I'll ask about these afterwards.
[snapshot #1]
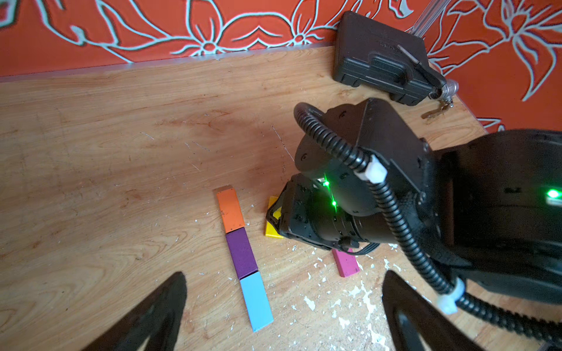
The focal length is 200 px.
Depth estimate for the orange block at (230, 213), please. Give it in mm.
It's roughly 300 millimetres from the lens.

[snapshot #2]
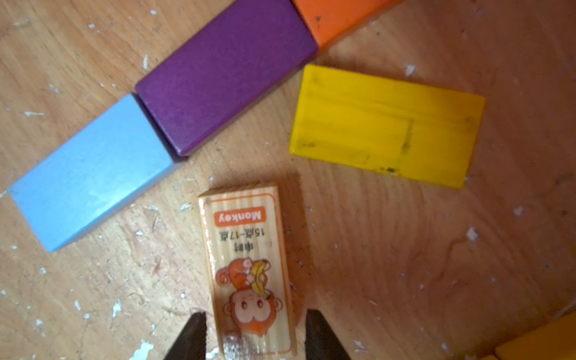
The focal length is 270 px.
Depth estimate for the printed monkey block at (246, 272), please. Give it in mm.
97 millimetres, roughly.

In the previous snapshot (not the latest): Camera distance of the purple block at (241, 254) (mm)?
281 millimetres or so.

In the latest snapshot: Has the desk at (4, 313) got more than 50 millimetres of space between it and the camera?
yes

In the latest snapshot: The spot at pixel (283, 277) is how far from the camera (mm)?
About 99 millimetres from the camera.

